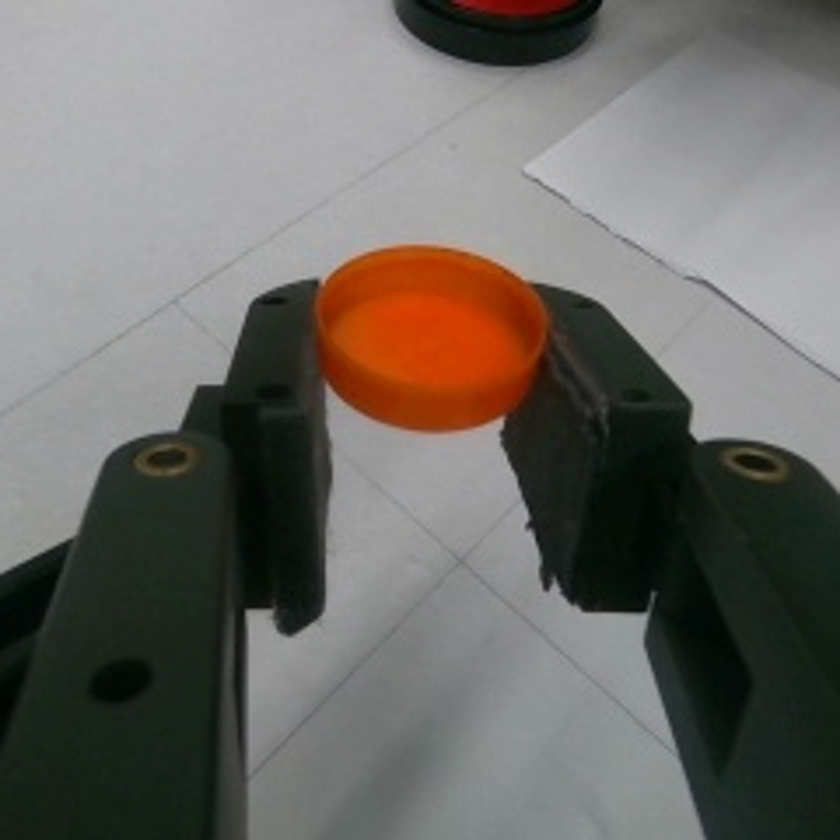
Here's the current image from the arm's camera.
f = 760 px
Do you know how wide the small orange cap at column 428, row 337 is?
Answer: Close to 3.1 cm.
distance from camera to the small orange cap at column 428, row 337?
Answer: Its depth is about 10.5 cm.
